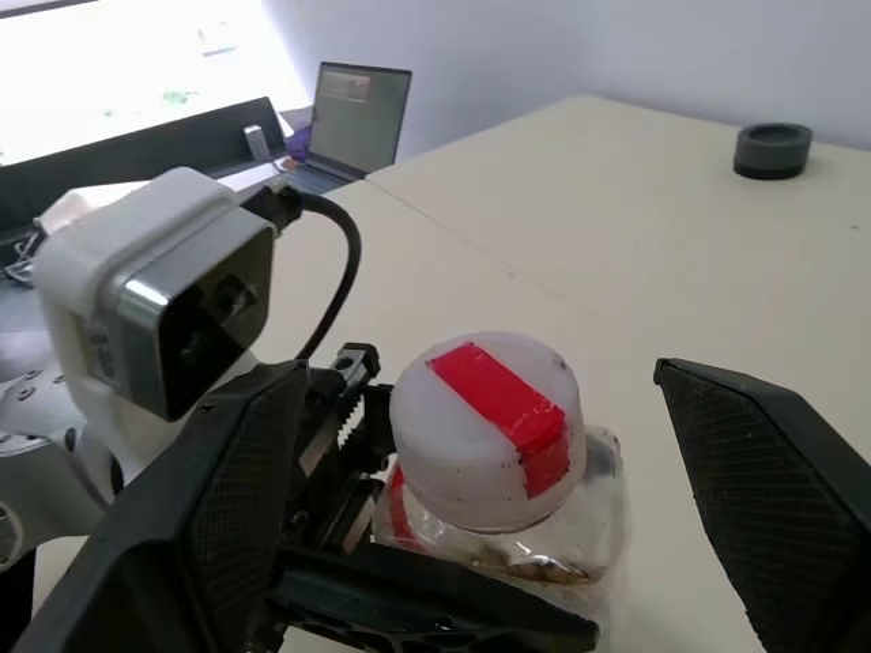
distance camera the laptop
37.4 in
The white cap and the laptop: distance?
37.5 in
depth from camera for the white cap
3.6 in
